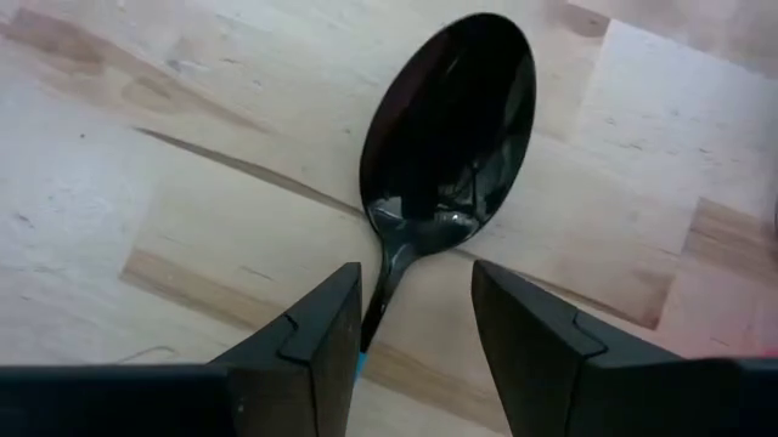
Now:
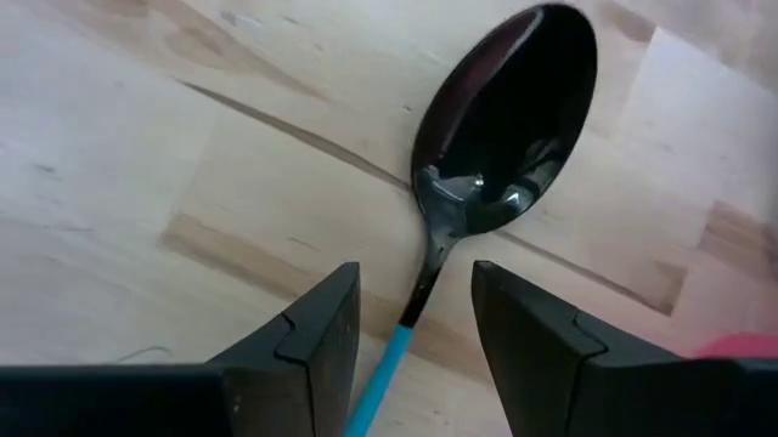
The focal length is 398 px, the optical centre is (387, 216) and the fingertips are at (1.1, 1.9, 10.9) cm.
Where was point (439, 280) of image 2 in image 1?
[392, 302]
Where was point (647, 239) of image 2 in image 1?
[621, 247]
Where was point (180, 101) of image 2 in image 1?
[135, 146]
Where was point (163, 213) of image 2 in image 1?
[123, 251]
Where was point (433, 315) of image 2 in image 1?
[385, 338]
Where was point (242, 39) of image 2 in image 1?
[187, 83]
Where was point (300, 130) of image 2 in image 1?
[244, 162]
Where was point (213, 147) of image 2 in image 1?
[165, 186]
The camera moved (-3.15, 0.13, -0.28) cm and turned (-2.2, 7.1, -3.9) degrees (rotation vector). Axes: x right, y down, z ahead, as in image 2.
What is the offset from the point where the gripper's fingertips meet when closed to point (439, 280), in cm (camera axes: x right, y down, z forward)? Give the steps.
Same point in image 1: (392, 302)
Lens distortion: small
Corrected for the turn = (392, 302) rotated by (2.2, -7.1, 3.9) degrees = (337, 285)
Parallax in x = 337 - 439 = -102 px
Pixels from centre = 337 - 387 = -50 px
Depth = (focal length · move right - pixels from centre · move ahead) / parallax = (398 · (-3.15) - (-50) · (-0.28)) / (-102) = (-1253.7 - 14) / (-102) = -1267.7 / (-102) = 12.4 cm
Right of the camera = (x - centre x) · depth / focal length = (439 - 387) · 12.4 / 398 = 1.6 cm
Down from the camera = (y - centre y) · depth / focal length = (280 - 216) · 12.4 / 398 = 2.0 cm
From the fingertips = (right, down, depth) - fingertips = (1.6, 2.0, 12.4) - (1.1, 1.9, 10.9) = (0.5, 0.1, 1.5) cm
Between the fingers? maybe
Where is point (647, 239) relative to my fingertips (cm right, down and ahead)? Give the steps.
Same point in image 1: (621, 247)
Lens distortion: small
Corrected for the turn = (621, 247) rotated by (2.2, -7.1, 3.9) degrees = (556, 243)
Parallax in x = 556 - 647 = -91 px
Pixels from centre = 556 - 387 = 169 px
Depth = (focal length · move right - pixels from centre · move ahead) / parallax = (398 · (-3.15) - 169 · (-0.28)) / (-91) = (-1253.7 - (-47.32)) / (-91) = -1206.38 / (-91) = 13.3 cm
Right of the camera = (x - centre x) · depth / focal length = (647 - 387) · 13.3 / 398 = 8.7 cm
Down from the camera = (y - centre y) · depth / focal length = (239 - 216) · 13.3 / 398 = 0.8 cm
From the fingertips = (right, down, depth) - fingertips = (8.7, 0.8, 13.3) - (1.1, 1.9, 10.9) = (7.6, -1.1, 2.4) cm
Between the fingers? no
